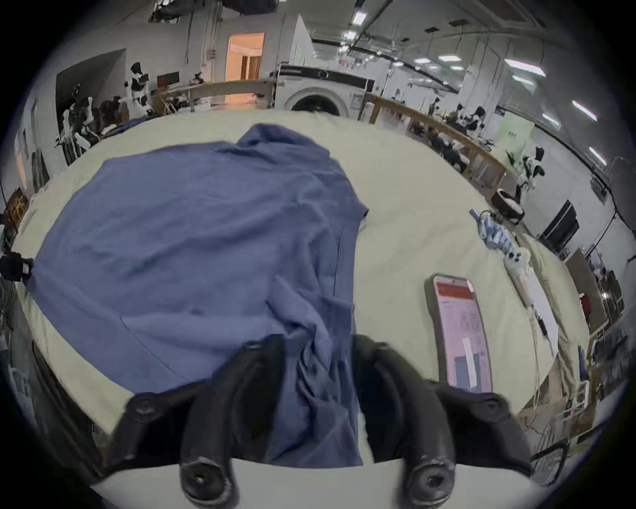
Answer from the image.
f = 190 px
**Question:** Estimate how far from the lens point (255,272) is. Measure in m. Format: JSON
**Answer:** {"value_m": 0.162}

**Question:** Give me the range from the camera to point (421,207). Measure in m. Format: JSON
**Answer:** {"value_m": 0.301}

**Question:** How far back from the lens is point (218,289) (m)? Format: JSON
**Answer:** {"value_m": 0.147}

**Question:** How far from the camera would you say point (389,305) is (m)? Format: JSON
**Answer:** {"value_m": 0.174}

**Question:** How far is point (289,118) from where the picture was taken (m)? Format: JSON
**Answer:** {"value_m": 0.574}

